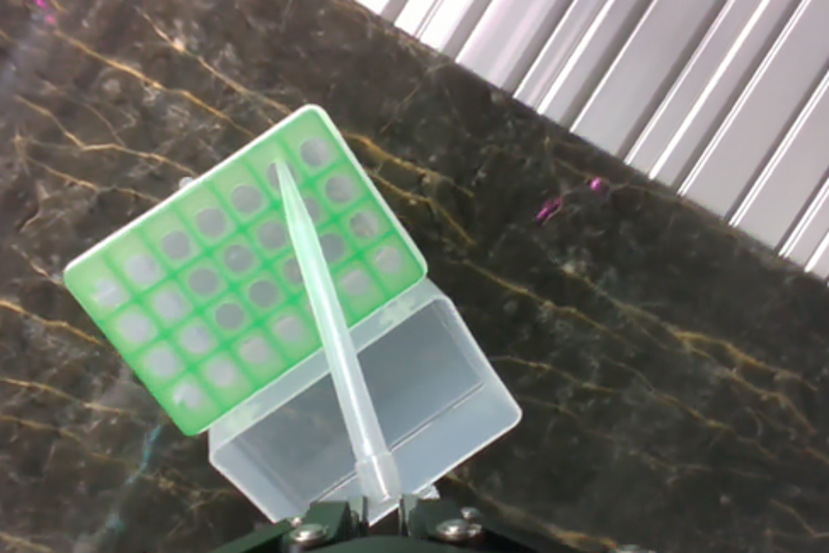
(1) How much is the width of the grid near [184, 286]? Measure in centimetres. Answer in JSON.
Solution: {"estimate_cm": 8.3}
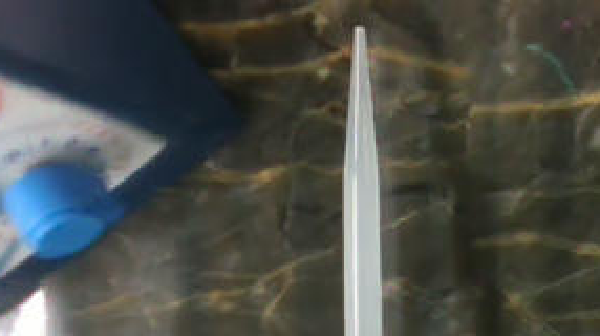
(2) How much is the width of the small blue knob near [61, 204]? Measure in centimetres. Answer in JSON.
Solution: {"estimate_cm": 2.4}
